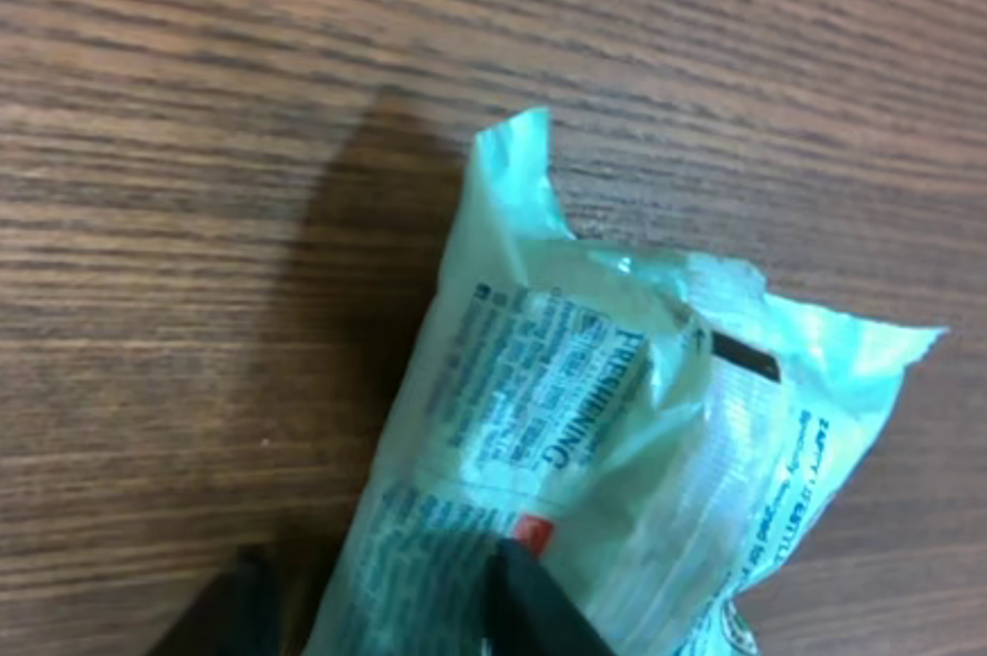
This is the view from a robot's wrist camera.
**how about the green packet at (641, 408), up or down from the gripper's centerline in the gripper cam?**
up

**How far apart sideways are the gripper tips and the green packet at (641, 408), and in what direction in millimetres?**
right by 30 mm

